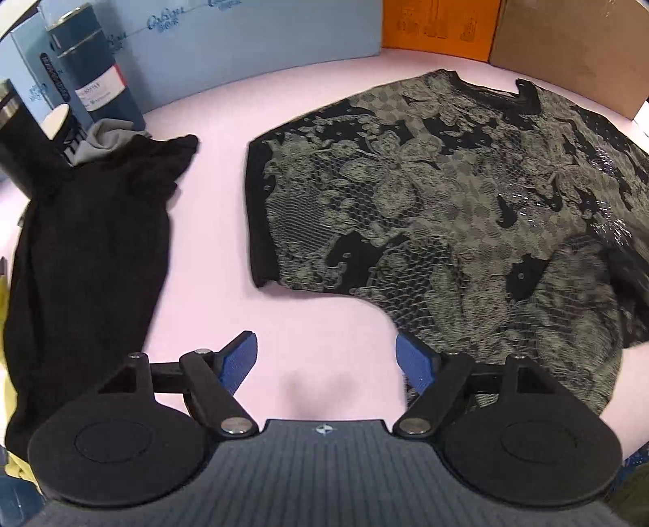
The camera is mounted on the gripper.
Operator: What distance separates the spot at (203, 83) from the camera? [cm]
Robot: 36.0 centimeters
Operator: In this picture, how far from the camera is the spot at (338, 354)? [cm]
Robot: 20.7 centimeters
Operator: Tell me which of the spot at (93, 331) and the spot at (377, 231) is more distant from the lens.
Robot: The spot at (377, 231)
